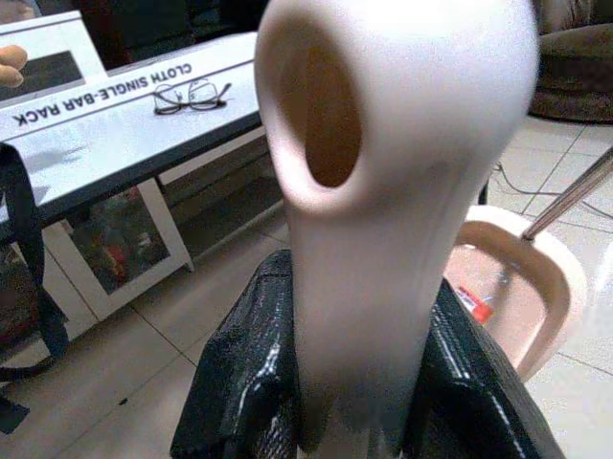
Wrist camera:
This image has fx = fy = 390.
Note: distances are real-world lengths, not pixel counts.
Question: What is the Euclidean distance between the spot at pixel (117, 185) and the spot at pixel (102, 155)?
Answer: 8.9 cm

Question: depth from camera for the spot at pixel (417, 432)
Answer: 6.1 cm

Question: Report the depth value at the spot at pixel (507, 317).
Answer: 52.0 cm

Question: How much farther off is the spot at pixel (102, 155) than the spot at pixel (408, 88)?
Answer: 44.1 cm

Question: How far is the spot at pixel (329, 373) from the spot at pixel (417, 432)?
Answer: 1.7 cm

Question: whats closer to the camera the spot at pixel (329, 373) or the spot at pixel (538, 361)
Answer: the spot at pixel (329, 373)

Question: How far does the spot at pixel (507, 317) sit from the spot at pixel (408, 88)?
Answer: 54.9 cm

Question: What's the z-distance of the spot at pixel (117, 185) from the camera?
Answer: 43.2 cm

